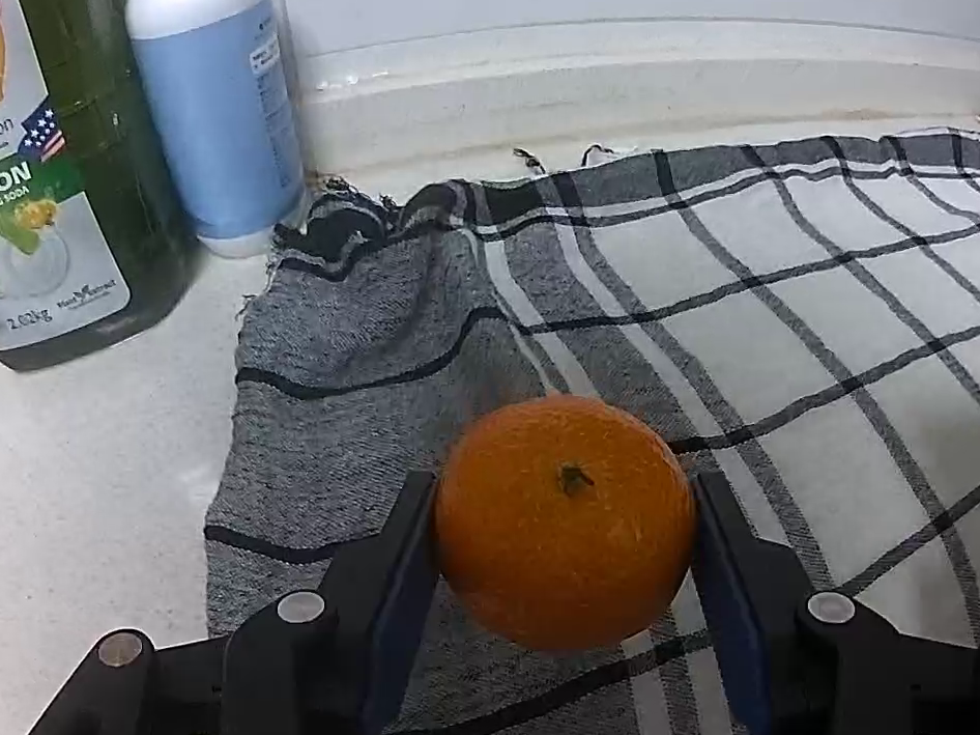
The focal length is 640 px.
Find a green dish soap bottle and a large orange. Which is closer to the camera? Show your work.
Green dish soap bottle: at (51, 226), depth: about 17.3 cm
Large orange: at (563, 511), depth: about 9.3 cm
Depths: 9.3 < 17.3
Answer: large orange
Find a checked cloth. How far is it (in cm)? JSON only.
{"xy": [868, 329], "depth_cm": 24.2}
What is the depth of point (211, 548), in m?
0.156
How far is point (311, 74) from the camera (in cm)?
28.2
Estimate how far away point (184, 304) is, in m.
0.240
